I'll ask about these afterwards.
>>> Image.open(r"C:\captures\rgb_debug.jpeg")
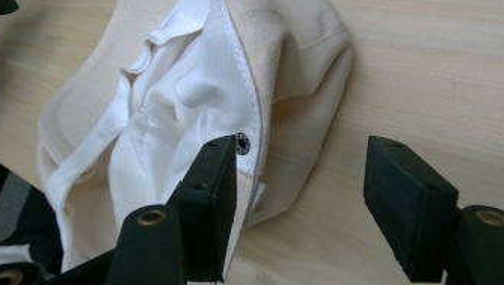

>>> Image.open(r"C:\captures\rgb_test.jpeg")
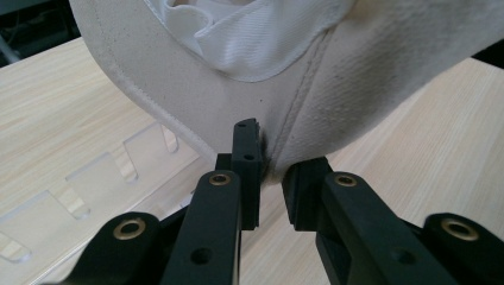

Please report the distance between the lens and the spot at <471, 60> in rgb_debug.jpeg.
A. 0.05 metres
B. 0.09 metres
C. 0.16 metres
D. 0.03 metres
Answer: C.
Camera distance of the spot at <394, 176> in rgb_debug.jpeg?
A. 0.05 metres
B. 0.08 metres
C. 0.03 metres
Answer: B.
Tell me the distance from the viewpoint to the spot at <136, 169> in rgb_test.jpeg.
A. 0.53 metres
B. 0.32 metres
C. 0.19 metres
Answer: C.
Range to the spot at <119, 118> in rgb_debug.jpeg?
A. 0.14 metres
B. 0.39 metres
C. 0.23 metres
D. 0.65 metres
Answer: C.
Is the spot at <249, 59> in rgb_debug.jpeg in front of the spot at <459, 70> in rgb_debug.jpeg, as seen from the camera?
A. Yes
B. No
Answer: A.
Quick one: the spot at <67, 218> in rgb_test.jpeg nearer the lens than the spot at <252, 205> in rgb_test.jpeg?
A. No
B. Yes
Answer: A.
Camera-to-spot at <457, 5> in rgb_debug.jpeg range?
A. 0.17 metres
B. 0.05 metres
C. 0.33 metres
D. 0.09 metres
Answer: A.
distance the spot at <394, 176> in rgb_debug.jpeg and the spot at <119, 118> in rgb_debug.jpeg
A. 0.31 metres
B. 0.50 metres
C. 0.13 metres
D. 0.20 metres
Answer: D.
